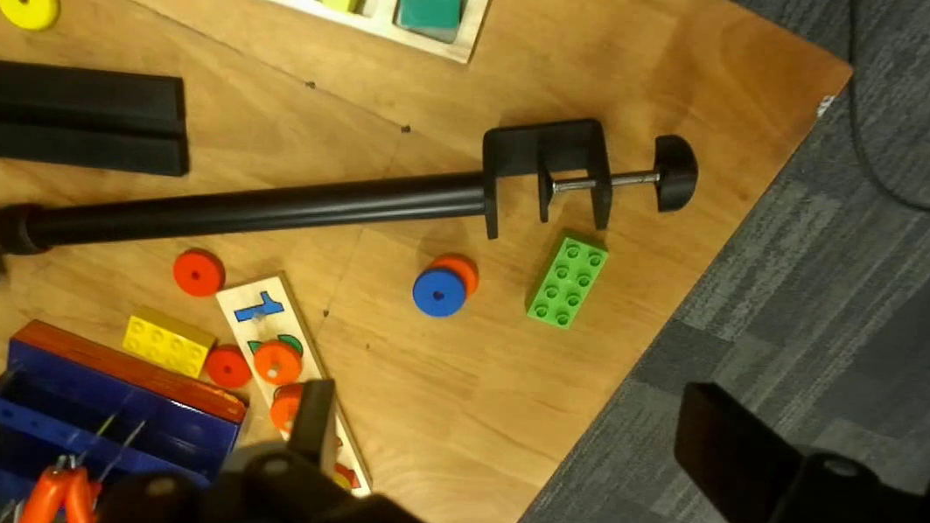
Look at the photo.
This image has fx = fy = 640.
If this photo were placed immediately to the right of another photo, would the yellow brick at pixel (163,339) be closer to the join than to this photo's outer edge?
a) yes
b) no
a
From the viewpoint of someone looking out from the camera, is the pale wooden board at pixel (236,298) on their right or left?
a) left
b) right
a
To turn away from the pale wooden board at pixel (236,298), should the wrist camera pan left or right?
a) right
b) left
a
